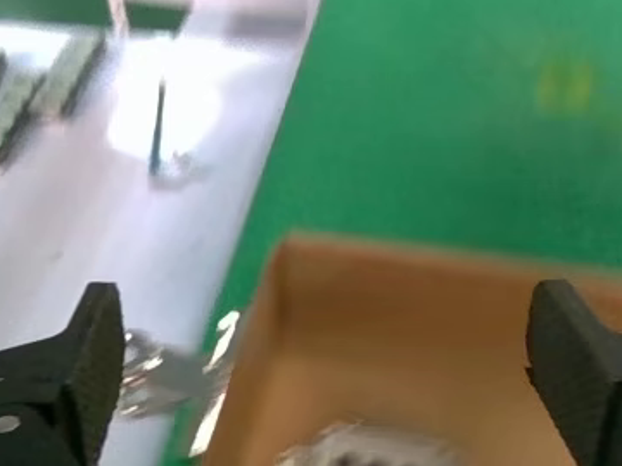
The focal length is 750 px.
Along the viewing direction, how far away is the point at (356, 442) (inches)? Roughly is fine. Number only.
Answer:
12
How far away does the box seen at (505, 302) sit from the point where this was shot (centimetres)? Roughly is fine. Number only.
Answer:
33
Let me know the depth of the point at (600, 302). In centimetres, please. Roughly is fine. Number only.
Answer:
31
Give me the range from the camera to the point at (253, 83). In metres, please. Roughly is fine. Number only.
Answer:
0.69
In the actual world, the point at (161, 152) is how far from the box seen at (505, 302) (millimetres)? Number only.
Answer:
365
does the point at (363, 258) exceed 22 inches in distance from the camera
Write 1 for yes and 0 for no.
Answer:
0
